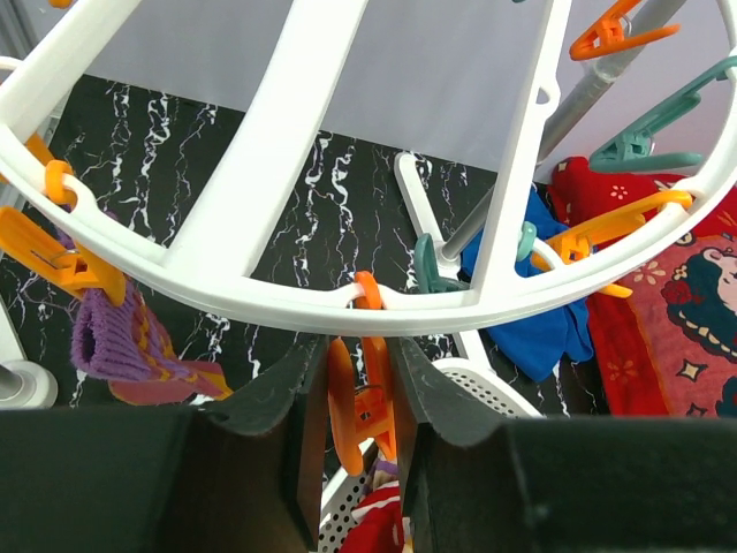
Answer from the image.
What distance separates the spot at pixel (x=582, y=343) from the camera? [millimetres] approx. 669 millimetres
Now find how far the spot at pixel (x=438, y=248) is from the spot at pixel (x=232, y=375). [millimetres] approx. 323 millimetres
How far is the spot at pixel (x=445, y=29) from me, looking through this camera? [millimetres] approx. 547 millimetres
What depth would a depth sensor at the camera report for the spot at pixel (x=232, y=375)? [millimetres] approx. 516 millimetres
